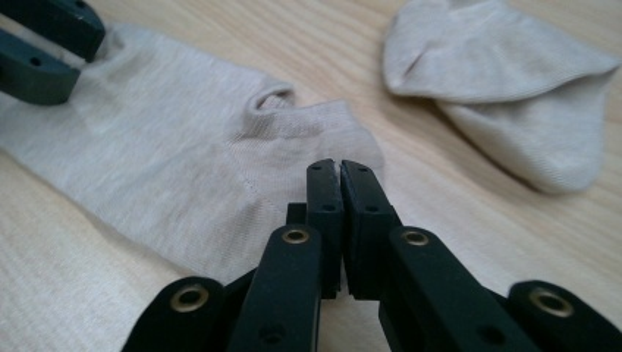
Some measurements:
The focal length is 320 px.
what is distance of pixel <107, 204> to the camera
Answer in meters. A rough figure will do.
0.11 m
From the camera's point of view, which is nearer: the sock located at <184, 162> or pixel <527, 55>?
the sock located at <184, 162>
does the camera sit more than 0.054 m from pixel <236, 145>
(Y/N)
Y
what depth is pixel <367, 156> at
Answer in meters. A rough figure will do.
0.11 m
